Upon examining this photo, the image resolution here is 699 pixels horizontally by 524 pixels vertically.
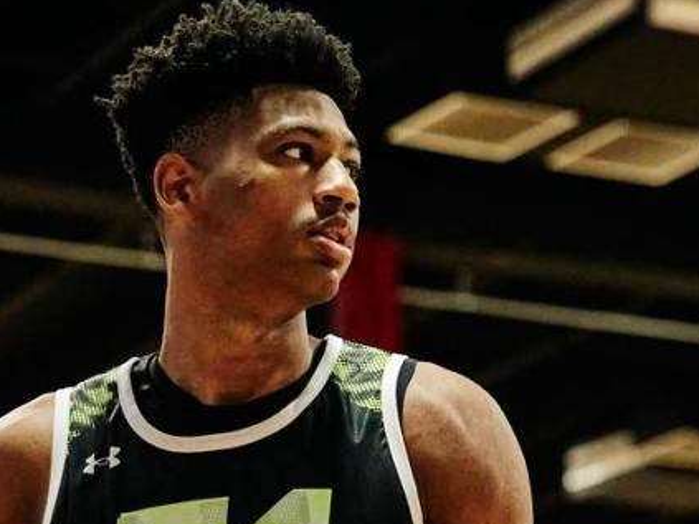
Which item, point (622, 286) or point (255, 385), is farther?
point (622, 286)

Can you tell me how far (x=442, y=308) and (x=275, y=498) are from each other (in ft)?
40.9

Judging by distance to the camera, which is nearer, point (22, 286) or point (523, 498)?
point (523, 498)

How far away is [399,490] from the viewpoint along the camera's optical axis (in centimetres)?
440

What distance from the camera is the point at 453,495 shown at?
4.39 metres

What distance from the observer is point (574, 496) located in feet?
71.5

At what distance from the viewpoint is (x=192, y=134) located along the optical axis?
4717 millimetres

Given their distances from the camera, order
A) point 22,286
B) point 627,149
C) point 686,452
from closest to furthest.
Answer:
1. point 627,149
2. point 22,286
3. point 686,452

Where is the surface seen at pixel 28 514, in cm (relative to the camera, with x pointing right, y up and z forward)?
(-35, -27, 463)

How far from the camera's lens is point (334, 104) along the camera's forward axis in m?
4.71

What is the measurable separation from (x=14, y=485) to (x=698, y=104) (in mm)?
7996

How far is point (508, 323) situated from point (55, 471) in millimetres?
13394

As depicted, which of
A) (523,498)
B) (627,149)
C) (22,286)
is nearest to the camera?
(523,498)

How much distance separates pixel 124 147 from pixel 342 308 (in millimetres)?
9409

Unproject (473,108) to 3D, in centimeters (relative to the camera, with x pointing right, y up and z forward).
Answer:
(41, 50, 1411)

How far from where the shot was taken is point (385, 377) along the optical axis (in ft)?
15.1

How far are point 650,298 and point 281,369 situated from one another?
42.6 feet

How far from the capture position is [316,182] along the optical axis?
14.9ft

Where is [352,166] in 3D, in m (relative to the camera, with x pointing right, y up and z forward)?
(0.00, 0.10, 4.65)

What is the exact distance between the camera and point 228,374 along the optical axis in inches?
182

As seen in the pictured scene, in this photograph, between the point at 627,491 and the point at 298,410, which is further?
the point at 627,491

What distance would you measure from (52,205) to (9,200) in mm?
151

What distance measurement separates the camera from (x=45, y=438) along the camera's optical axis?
184 inches
